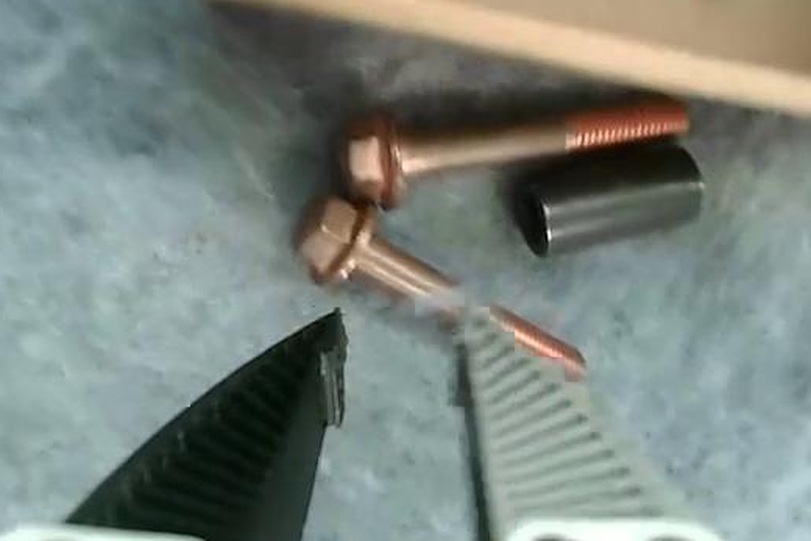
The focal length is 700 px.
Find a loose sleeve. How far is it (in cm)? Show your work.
Position in the image: (610, 197)
Edges: (513, 216), (701, 173)
Span in pixels = √((701 - 513)² + (216 - 173)²) = 193 px
Actual span ≈ 4.1 cm
Depth = focal length · actual span / span in pixels = 700 · 4.1 / 193 = 14.9 cm
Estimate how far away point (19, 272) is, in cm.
14.7
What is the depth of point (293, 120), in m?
0.148
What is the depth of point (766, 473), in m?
0.189
